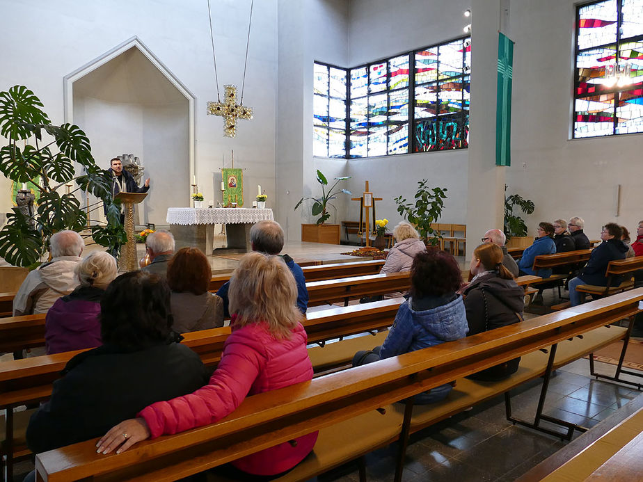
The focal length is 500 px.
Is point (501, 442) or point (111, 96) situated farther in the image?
point (111, 96)

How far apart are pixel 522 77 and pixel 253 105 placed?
6343 millimetres

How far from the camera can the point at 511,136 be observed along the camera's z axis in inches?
414

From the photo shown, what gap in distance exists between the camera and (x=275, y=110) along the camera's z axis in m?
13.3

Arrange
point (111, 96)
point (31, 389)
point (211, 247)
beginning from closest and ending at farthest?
point (31, 389) → point (211, 247) → point (111, 96)

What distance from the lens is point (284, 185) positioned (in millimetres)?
13227

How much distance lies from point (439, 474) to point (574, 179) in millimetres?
8790

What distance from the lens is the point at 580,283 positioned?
5.48 meters

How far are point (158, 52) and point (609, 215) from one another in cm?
982

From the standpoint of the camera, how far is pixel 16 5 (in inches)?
372

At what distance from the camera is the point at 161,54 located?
36.9ft

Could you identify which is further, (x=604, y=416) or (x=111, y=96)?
(x=111, y=96)

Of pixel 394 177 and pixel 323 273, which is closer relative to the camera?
pixel 323 273

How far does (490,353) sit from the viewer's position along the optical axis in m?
2.35

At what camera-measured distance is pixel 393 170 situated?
12.9 m

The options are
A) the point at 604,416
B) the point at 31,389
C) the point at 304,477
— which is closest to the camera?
the point at 304,477

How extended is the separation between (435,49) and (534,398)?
1055 centimetres

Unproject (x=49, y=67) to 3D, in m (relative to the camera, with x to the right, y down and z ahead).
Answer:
(-5.33, -3.40, 9.89)

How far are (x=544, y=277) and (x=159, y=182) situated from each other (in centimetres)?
920

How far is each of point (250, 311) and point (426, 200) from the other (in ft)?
27.6

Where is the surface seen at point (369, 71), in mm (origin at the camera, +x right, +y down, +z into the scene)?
(1277, -4547, 13508)

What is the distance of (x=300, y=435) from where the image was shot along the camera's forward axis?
5.03 ft

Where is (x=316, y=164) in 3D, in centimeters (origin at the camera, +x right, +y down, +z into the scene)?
(-12, -200, 1315)
